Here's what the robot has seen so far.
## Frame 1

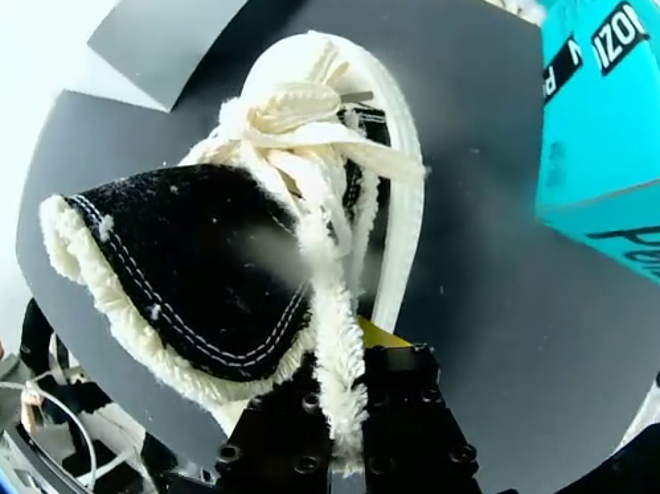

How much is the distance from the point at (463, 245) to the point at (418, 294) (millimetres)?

55 millimetres

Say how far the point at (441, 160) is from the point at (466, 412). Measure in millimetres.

232 millimetres

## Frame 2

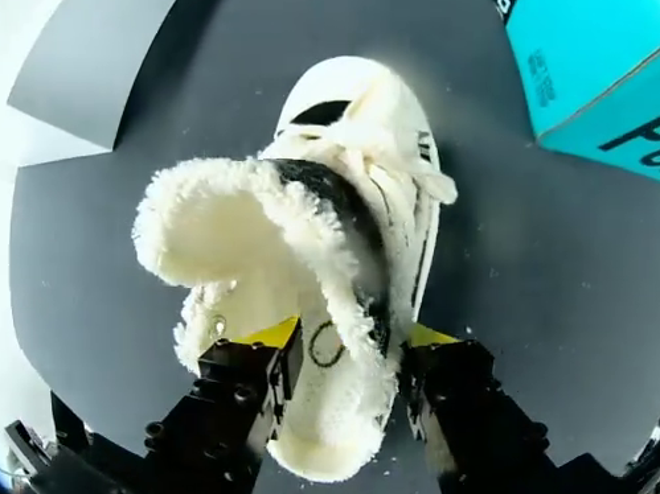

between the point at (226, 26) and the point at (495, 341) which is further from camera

The point at (226, 26)

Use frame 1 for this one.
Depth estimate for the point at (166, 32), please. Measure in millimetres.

174 millimetres

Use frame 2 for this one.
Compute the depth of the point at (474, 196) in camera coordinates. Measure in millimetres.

168 millimetres

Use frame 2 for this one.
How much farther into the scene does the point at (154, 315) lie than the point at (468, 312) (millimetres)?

30 millimetres

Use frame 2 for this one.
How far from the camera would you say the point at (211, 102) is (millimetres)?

193 millimetres

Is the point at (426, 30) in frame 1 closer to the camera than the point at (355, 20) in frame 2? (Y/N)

N

